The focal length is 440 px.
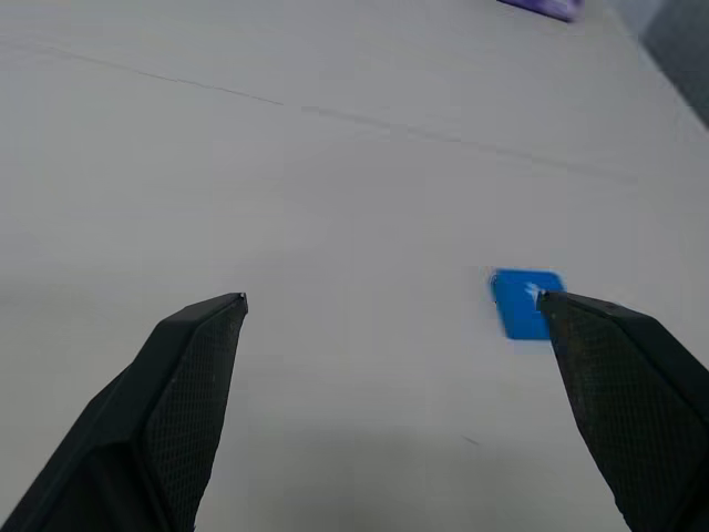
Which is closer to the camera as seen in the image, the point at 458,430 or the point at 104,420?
the point at 104,420

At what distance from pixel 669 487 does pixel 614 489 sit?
0.014 metres

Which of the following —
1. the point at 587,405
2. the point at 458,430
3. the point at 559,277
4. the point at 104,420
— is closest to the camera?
the point at 104,420

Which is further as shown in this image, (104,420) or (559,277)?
(559,277)

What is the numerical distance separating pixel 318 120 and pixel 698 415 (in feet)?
0.844

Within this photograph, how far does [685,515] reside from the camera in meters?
0.062

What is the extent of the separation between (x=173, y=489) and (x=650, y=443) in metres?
0.072

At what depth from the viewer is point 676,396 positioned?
0.062 meters

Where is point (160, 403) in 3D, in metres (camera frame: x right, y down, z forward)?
(-0.026, 0.019, 0.061)

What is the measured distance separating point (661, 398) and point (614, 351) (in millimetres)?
12

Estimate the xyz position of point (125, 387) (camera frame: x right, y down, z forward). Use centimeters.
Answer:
(-3.2, 1.8, 6.3)

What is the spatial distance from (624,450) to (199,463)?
2.80 inches

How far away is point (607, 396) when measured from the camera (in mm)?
77

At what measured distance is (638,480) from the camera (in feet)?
0.225

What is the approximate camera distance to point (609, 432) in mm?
76

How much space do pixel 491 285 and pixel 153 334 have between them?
0.177 metres

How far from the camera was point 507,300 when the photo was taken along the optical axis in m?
0.201

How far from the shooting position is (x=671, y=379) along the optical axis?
6.4cm

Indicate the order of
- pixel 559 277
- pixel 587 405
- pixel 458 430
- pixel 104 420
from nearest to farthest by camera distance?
pixel 104 420 → pixel 587 405 → pixel 458 430 → pixel 559 277

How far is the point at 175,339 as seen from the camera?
0.072 m

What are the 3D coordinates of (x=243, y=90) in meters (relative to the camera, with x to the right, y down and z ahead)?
(-0.069, -0.116, 0.286)

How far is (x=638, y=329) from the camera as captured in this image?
2.92 inches
